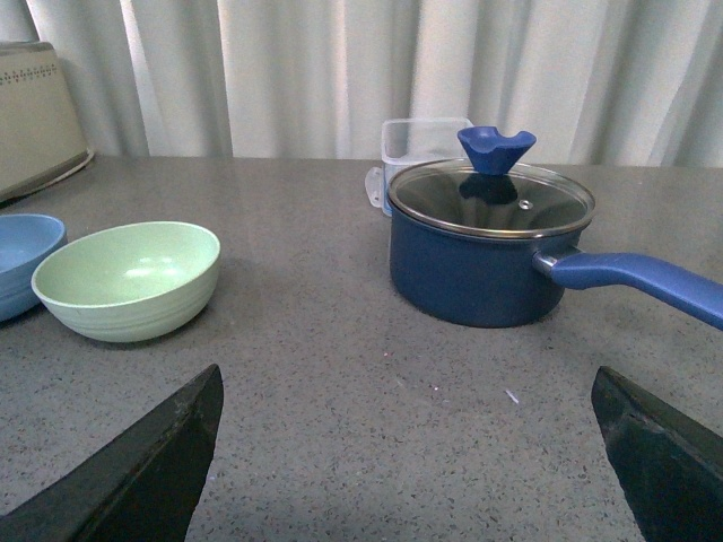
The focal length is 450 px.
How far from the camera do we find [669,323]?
0.37 m

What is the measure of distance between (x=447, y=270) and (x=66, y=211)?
20.31 inches

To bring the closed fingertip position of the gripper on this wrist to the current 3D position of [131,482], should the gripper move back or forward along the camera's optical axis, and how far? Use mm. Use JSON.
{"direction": "back", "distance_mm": 34}

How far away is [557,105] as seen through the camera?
2.281ft

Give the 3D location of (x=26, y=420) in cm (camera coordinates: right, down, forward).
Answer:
(-21.5, 9.3, 28.6)

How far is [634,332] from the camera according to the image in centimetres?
36.3

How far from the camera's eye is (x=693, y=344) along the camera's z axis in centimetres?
34.9

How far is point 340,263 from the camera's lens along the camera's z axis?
46.0 cm

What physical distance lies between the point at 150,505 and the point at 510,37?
0.77m

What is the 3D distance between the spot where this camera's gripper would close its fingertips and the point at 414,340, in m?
0.26

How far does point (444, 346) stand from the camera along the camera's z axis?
349 mm

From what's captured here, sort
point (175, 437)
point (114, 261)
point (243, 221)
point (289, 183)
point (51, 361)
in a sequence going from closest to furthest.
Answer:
1. point (175, 437)
2. point (51, 361)
3. point (114, 261)
4. point (243, 221)
5. point (289, 183)

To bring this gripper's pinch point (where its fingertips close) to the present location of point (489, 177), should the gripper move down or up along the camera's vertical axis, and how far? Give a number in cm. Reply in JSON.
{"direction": "up", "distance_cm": 10.4}

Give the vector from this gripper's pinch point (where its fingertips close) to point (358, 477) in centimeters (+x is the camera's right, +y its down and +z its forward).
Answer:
(-1.0, 9.0, 15.1)

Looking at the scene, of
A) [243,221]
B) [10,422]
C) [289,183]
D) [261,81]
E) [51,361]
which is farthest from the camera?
[261,81]

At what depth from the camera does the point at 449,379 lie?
317mm

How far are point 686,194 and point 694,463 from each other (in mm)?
706

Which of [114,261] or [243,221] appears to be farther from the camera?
[243,221]

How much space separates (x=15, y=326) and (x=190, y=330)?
0.480 ft

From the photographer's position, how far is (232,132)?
0.76m

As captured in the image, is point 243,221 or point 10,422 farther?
point 243,221

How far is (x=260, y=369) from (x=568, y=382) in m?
0.22

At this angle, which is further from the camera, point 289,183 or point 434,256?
point 289,183

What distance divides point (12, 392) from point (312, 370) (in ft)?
0.68

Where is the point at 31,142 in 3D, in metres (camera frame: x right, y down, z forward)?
(-0.473, -0.191, 0.637)

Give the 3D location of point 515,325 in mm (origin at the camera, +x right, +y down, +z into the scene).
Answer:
(126, 40, 367)

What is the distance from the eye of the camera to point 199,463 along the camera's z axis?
0.09m
